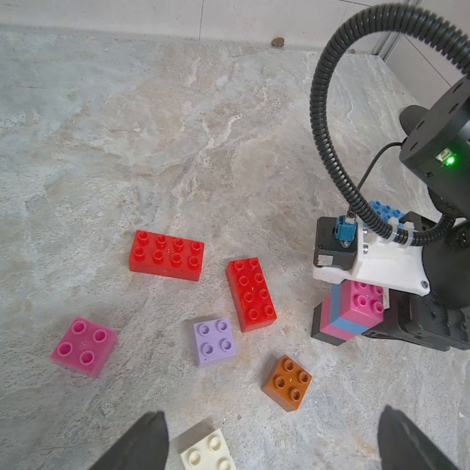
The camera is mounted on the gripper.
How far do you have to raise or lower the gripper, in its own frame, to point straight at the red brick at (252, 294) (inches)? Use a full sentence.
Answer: The TCP, moving up or down in the gripper's frame to center on the red brick at (252, 294), needs to go 3.0 in down.
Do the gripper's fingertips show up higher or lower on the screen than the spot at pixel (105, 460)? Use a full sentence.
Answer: The gripper's fingertips are higher in the picture.
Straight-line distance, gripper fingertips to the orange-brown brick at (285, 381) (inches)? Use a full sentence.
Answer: The distance from the fingertips to the orange-brown brick at (285, 381) is 6.6 in.
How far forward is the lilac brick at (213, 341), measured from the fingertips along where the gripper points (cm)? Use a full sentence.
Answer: The forward distance from the fingertips along the gripper's pointing direction to the lilac brick at (213, 341) is 12.8 cm.
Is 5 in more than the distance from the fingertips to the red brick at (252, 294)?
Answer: no
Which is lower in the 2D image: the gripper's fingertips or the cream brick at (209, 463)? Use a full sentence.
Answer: The cream brick at (209, 463) is lower in the 2D image.
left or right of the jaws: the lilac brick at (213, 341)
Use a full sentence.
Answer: Compared with the jaws, the lilac brick at (213, 341) is off to the left.
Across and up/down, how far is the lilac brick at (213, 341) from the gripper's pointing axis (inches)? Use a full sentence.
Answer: To line the gripper up with the lilac brick at (213, 341) in its own frame, it should move 2.0 in left and 3.5 in down.
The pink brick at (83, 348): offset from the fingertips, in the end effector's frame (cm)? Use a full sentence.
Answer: The hand-frame displacement from the fingertips to the pink brick at (83, 348) is 13.8 cm left, 7.0 cm down and 10.3 cm forward.
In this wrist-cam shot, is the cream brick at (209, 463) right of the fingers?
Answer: no
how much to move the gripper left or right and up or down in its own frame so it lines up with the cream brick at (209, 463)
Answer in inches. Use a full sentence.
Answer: Aligning the claw with the cream brick at (209, 463) in the gripper frame takes 1.8 in left and 5.2 in down.
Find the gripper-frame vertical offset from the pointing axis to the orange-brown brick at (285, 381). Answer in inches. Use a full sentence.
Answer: The up/down move of the end effector in its own frame that lines it up with the orange-brown brick at (285, 381) is 4.7 in down.
